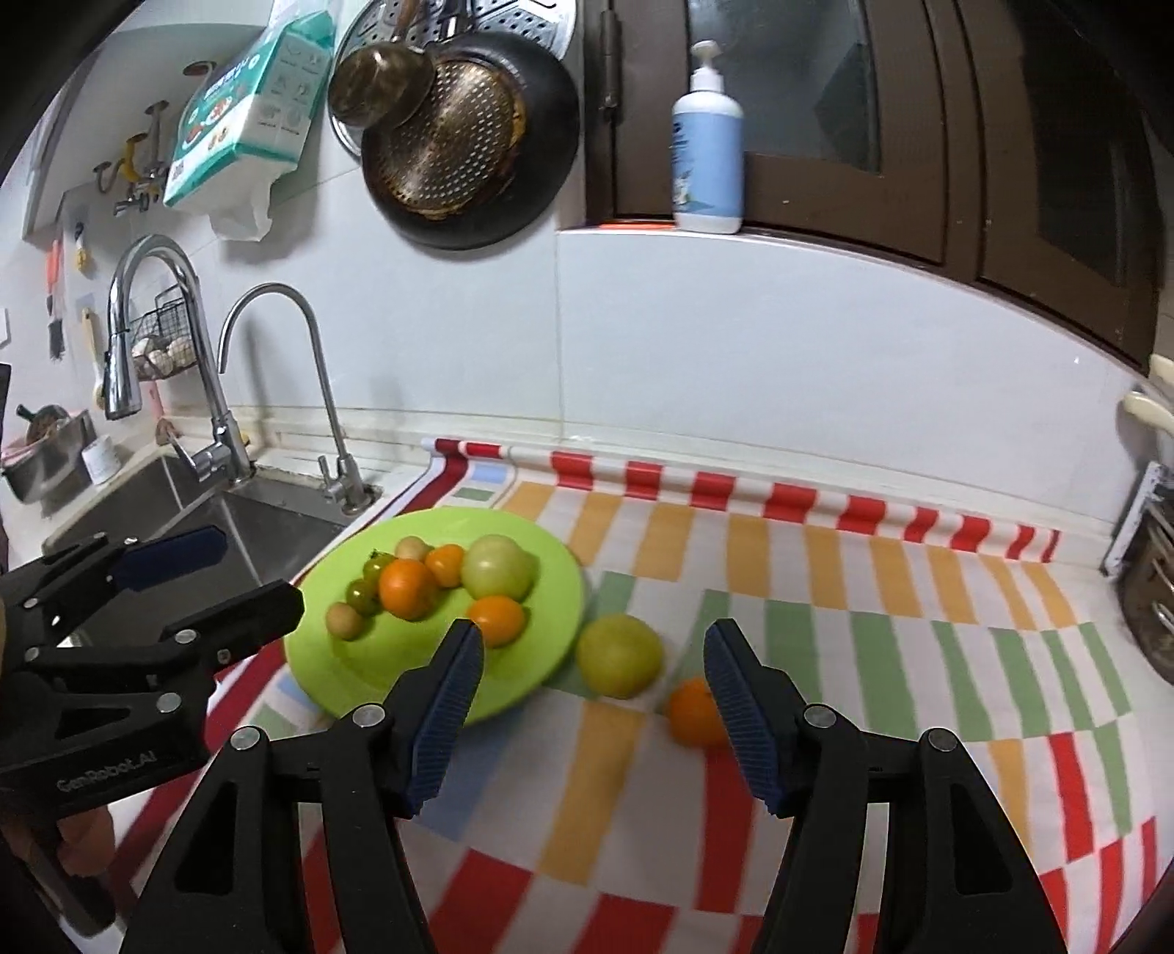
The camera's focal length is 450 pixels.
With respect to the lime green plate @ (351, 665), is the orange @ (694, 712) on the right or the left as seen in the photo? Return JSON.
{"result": "right"}

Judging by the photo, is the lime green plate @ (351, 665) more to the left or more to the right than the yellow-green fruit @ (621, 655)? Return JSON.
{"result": "left"}

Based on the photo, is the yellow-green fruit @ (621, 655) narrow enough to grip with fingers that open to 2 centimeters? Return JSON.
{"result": false}

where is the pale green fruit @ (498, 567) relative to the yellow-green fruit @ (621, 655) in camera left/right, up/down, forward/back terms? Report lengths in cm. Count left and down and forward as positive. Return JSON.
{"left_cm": 7.8, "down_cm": -3.9, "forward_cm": 6.2}

